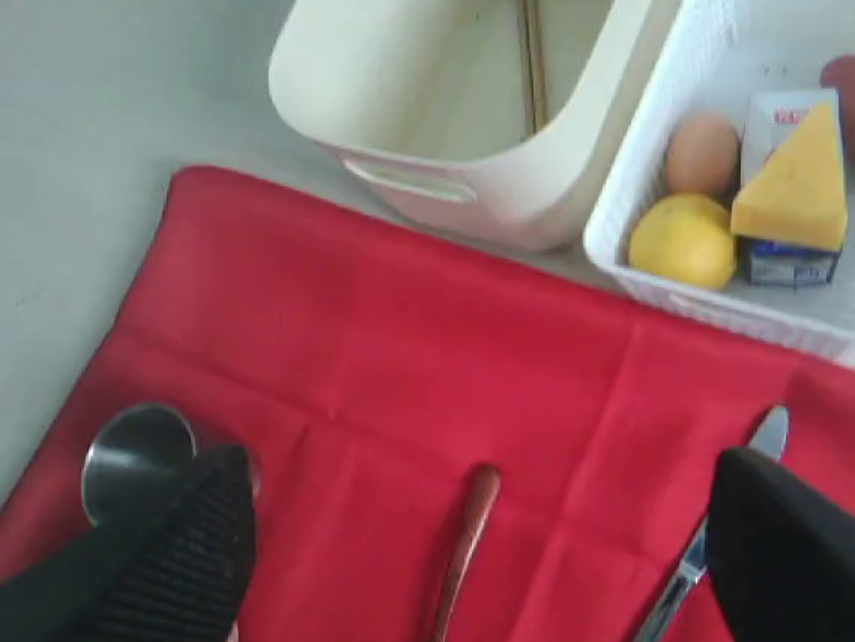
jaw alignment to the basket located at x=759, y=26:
right by 179 mm, up by 67 mm
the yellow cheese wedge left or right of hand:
right
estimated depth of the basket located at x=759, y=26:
467 mm
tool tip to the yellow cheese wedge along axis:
242 mm
